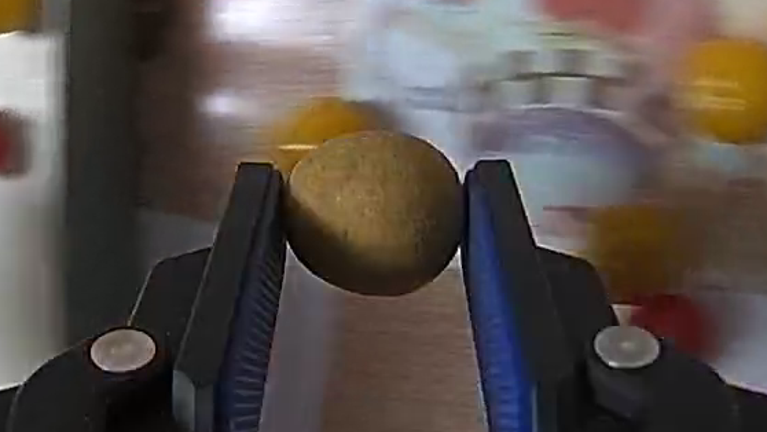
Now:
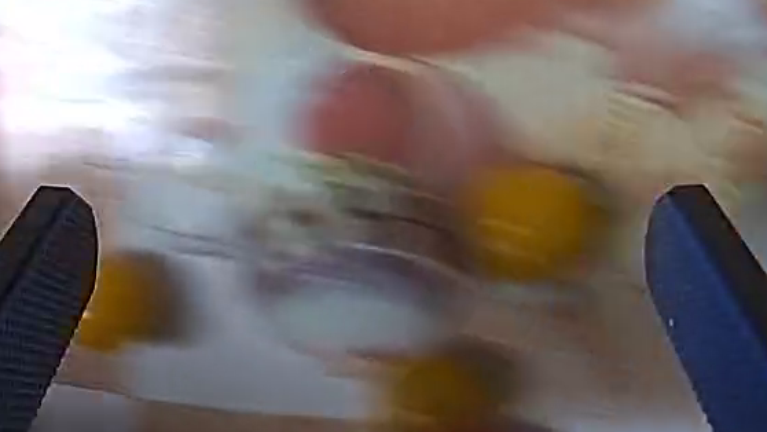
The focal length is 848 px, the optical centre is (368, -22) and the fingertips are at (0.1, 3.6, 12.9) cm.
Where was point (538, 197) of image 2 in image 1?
[742, 72]
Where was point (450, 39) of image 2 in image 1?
out of view
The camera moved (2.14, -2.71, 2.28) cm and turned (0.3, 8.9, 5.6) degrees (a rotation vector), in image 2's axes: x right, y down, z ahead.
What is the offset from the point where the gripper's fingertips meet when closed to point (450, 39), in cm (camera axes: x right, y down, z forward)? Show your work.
Match in image 1: out of view, so can't triangulate
Depth by eye ~ 16.3 cm
Right of the camera = (x - centre x) * depth / focal length = (450 - 368) * 16.3 / 848 = 1.6 cm
Down from the camera = (y - centre y) * depth / focal length = (39 - (-22)) * 16.3 / 848 = 1.2 cm
Offset = (right, down, depth) - fingertips = (1.6, 1.2, 16.3) - (0.1, 3.6, 12.9) = (1.5, -2.4, 3.4) cm
Between the fingers? no
